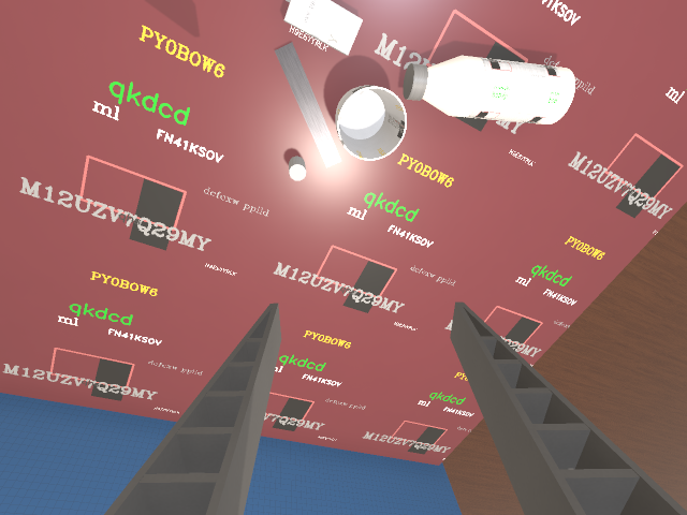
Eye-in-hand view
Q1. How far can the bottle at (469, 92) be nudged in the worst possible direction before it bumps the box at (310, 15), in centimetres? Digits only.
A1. 5.4

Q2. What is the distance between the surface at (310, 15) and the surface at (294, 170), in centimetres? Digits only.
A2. 12.9

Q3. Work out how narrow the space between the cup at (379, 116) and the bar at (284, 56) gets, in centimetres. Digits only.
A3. 1.0

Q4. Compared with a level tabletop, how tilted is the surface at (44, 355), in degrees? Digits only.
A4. 0

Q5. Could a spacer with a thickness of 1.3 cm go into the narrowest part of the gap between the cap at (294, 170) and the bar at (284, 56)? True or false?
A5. True

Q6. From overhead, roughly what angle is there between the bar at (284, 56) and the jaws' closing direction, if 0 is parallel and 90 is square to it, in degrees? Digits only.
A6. 68

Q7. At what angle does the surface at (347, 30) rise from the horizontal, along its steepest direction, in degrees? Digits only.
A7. 0

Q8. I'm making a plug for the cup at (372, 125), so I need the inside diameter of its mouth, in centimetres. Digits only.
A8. 5.9

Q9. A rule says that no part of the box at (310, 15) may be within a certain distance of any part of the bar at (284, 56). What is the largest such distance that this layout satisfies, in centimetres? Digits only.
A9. 1.2

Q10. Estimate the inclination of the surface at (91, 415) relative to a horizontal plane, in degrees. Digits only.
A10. 90

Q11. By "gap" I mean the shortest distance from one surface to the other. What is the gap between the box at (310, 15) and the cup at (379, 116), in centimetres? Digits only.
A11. 2.7

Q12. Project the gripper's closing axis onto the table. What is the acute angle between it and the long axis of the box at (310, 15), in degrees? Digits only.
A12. 26

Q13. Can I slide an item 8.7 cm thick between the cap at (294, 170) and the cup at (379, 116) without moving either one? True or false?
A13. False

